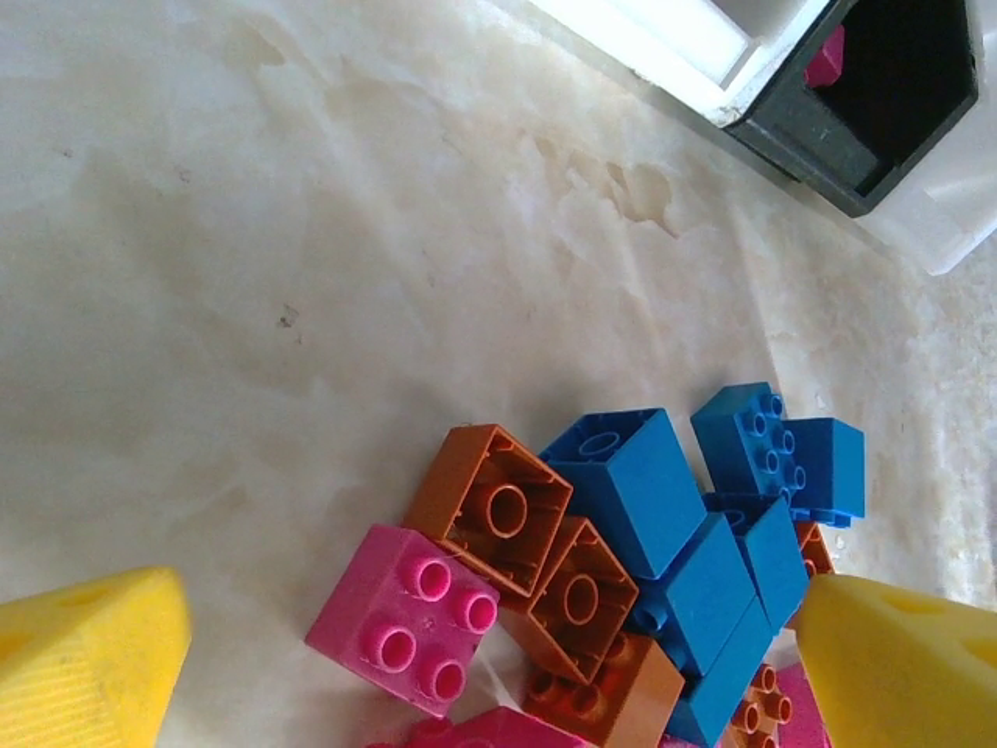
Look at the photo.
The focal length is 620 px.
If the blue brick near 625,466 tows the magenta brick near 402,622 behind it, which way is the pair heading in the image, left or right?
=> Right.
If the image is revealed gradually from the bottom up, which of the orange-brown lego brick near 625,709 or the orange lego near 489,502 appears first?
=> The orange-brown lego brick.
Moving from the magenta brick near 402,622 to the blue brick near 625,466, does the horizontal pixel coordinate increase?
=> Yes.
